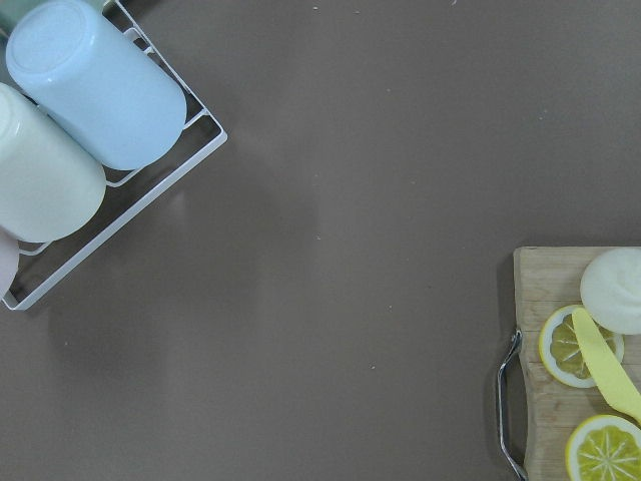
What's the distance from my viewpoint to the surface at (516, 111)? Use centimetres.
about 37.8 centimetres
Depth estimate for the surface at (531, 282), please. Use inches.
about 13.4 inches
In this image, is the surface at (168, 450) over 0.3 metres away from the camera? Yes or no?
yes
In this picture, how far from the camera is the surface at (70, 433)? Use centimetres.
about 36.5 centimetres
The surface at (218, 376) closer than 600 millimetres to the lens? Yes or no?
yes
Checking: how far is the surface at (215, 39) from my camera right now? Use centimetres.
about 40.7 centimetres
